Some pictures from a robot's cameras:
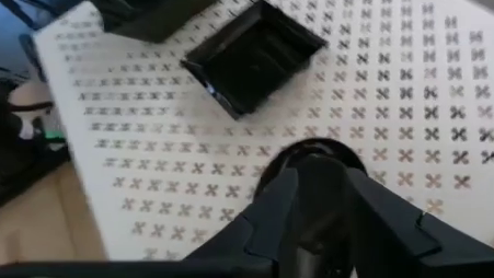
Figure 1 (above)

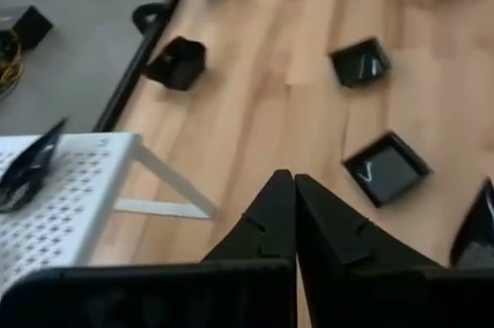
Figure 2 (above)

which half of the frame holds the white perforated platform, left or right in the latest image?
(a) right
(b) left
(b)
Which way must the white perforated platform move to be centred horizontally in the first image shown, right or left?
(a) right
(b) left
(b)
